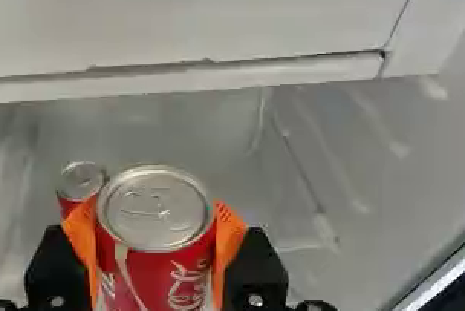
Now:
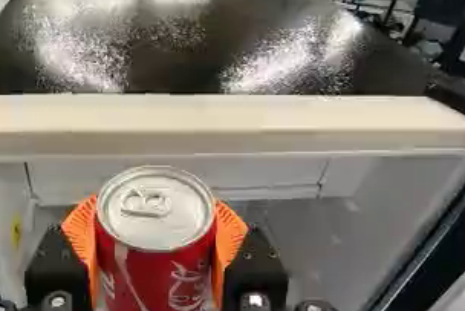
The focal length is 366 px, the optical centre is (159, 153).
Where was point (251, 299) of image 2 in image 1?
on the gripper
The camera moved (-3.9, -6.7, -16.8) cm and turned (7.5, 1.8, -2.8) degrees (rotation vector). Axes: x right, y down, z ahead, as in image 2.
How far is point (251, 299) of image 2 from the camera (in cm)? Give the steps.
Match in image 1: it moves with the camera, so can't triangulate
Depth ≈ 12.8 cm
